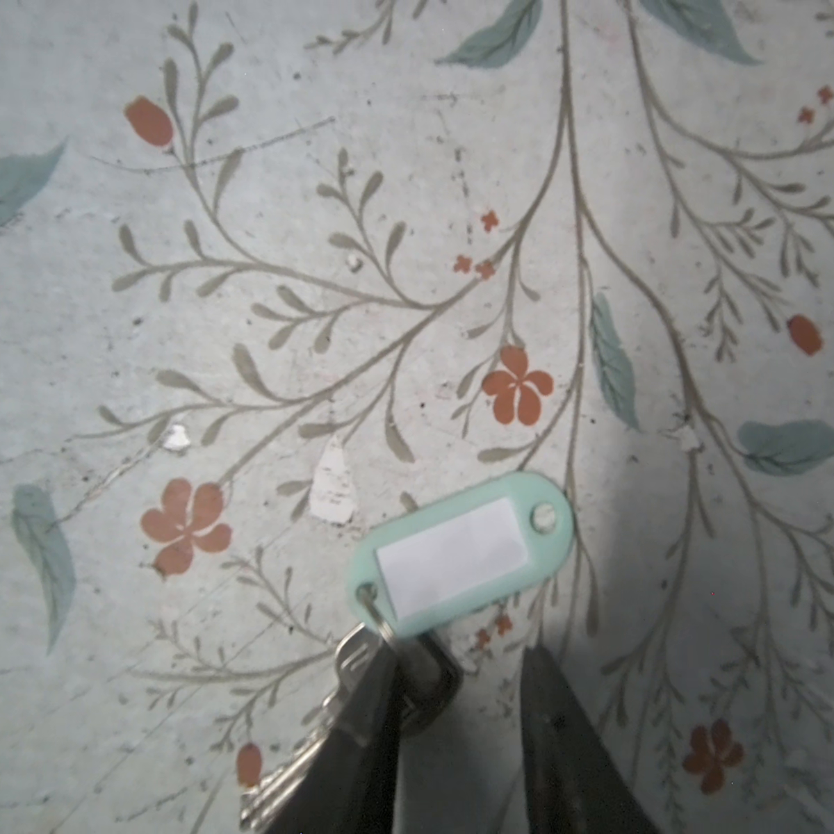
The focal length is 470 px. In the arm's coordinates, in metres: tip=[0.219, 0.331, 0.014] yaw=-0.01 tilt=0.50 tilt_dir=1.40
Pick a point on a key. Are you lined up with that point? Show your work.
Key: at (350, 661)
Going straight down, the gripper lands at: (455, 658)
Error right in the image ~ -0.022 m
Error up in the image ~ 0.000 m
Image right, in the arm's axes = (cos(yaw), sin(yaw)) = (cos(-0.01), sin(-0.01)) = (1.000, -0.010)
Image up, in the arm's axes = (-sin(yaw), cos(yaw)) = (0.010, 1.000)
Move = error right * image right + error up * image up = -0.022 * (1.000, -0.010) + 0.000 * (0.010, 1.000) = (-0.022, 0.000) m
Goal = tip + move = (0.219, 0.331) + (-0.022, 0.000) = (0.197, 0.331) m
Distance to move = sqrt((-0.022)**2 + 0.000**2) = 0.022 m
Lined up (within 0.02 m)? 0.022 >= 0.02, so no
